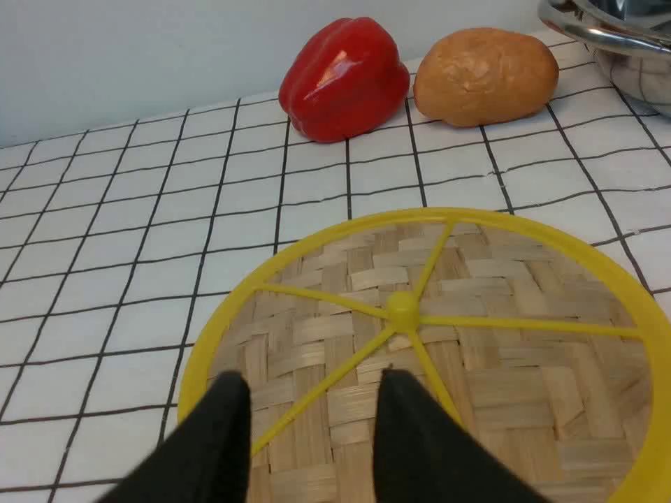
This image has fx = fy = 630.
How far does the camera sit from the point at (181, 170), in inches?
Roughly 18.8 inches from the viewpoint.
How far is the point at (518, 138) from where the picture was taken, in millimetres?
I'd say 425 millimetres.
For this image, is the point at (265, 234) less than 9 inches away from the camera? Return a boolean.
false
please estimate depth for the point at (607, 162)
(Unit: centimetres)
Estimated at 38.9 centimetres.
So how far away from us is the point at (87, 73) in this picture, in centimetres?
Maybe 53.9 centimetres.
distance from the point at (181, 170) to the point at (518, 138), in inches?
Estimated: 9.6 inches.
